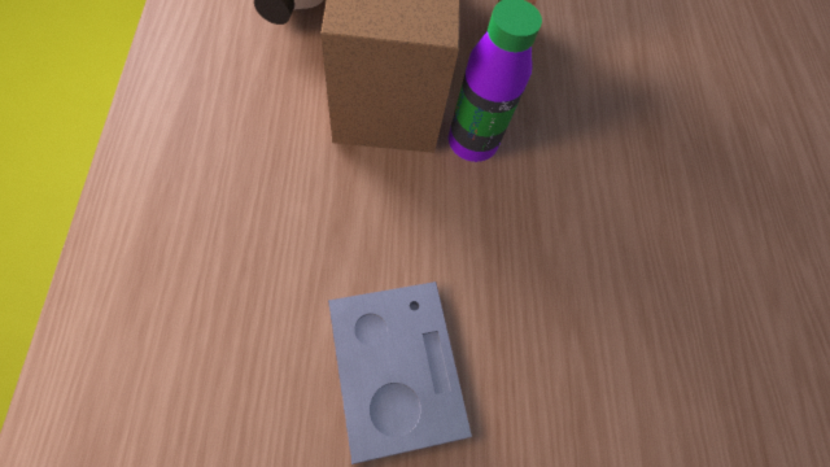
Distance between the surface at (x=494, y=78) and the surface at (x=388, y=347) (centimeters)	18.8
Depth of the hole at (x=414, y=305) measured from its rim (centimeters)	0.8
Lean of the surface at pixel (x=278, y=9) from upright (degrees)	1
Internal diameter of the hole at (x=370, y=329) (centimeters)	2.2
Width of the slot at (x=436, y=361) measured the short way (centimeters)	1.1
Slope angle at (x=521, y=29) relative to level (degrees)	2
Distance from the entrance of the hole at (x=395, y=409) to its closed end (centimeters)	0.5
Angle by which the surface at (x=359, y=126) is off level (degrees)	90
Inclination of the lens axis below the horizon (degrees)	66
